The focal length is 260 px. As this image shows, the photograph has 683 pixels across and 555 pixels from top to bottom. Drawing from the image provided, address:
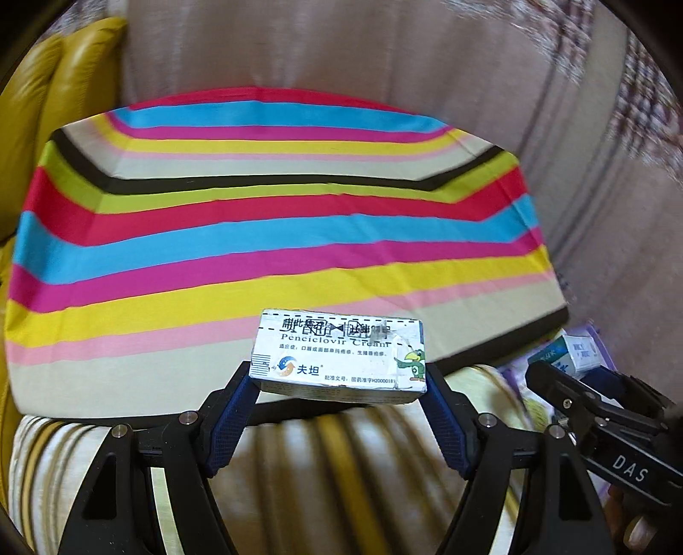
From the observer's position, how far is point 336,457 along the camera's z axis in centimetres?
12.9

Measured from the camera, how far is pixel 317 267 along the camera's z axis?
10.96 inches

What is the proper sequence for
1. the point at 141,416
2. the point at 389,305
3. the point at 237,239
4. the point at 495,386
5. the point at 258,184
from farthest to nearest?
the point at 258,184 > the point at 237,239 > the point at 389,305 > the point at 495,386 > the point at 141,416

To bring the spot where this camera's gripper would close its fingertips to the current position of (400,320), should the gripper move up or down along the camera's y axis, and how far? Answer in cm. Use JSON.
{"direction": "up", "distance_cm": 2.4}

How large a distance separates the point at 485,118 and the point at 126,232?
2.706 ft

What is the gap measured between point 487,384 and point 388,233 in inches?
9.21

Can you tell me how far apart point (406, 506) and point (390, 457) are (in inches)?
1.29

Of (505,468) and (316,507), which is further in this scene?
(316,507)

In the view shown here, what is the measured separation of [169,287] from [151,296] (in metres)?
0.022

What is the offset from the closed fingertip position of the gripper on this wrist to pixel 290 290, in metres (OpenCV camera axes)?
(-0.044, -0.039, 0.120)

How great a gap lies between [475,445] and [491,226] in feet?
1.688

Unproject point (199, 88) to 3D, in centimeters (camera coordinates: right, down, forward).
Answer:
(-30.7, -46.1, 39.2)

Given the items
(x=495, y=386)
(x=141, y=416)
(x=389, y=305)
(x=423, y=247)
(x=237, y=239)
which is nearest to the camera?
(x=141, y=416)

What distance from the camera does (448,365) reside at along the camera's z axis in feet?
0.743

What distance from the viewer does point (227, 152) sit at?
42.9 centimetres

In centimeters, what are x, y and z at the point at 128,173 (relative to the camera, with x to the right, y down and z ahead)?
(-35.8, -20.7, 31.1)

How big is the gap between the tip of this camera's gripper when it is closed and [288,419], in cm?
7.4

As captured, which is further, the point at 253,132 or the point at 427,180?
the point at 427,180

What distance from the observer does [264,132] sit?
18.77 inches

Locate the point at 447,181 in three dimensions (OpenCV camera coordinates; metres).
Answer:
(0.240, -0.245, 0.501)

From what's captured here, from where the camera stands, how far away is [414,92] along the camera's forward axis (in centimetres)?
52.6

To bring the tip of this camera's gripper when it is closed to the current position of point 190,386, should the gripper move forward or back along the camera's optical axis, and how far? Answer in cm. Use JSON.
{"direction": "forward", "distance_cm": 3.9}

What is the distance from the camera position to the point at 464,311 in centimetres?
27.8

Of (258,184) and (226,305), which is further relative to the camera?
(258,184)

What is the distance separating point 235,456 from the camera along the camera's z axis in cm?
12.4

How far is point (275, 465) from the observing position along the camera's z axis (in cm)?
12.2

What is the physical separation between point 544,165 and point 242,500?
0.932m
